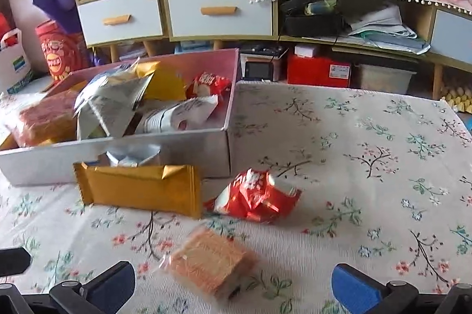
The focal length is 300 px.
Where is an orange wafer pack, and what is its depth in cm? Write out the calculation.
Position in the image: (211, 266)
Edge pixels: (184, 242), (240, 285)
Span in pixels = √((240 − 184)² + (285 − 242)²) = 71 px
Physical span ≈ 4.2 cm
Distance = focal length × physical span / span in pixels = 300 × 4.2 / 71 = 17.7 cm
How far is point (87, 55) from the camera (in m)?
1.203
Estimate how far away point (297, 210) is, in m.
0.223
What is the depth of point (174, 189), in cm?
21.3
